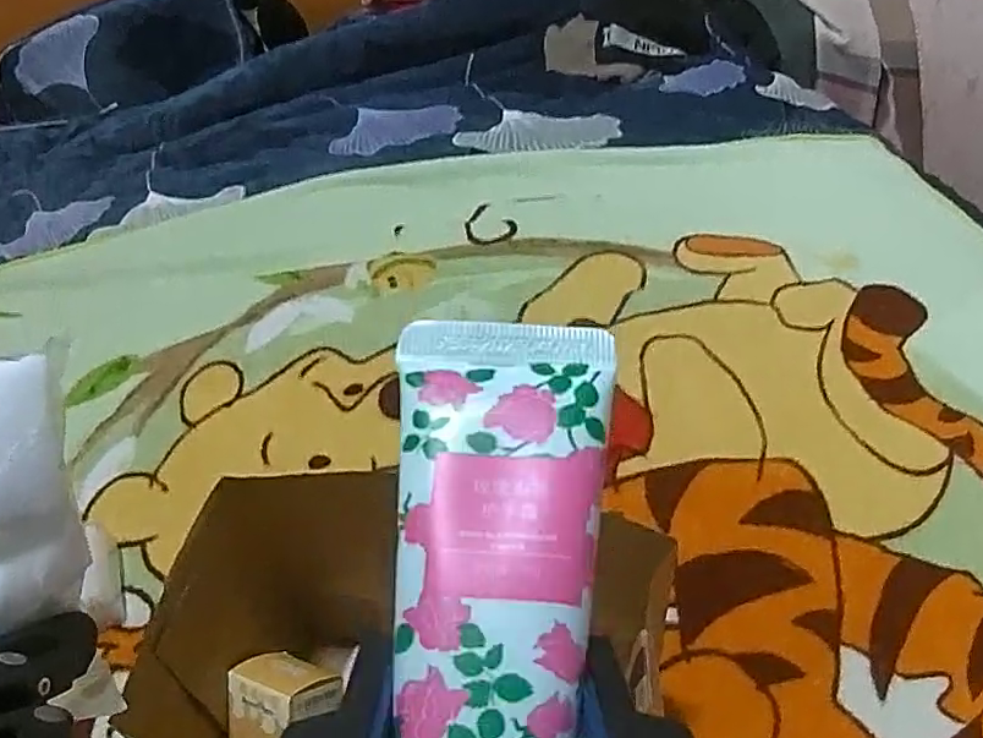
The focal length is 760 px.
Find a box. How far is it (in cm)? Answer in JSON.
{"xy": [254, 566], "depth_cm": 39.3}
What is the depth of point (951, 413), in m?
0.588
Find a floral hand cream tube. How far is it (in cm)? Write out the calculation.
Pixel: (499, 566)
Endpoints: (392, 667), (582, 673)
Apparent size = sqrt((582 - 392)^2 + (673 - 667)^2) = 190 px
Physical size: about 2.8 cm
Depth = focal length * physical size / apparent size = 760 * 2.8 / 190 = 11.2 cm
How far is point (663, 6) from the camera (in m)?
1.249
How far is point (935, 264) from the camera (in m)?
0.750
